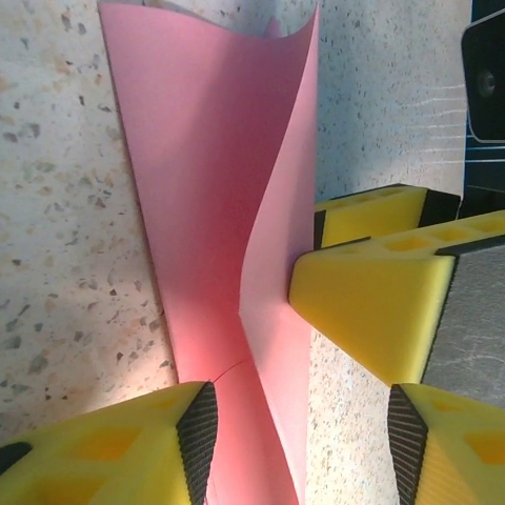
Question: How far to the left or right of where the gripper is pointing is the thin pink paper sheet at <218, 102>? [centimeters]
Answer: Left 2.5 cm.

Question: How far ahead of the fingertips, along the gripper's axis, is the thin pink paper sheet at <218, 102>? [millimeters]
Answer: 56 mm.

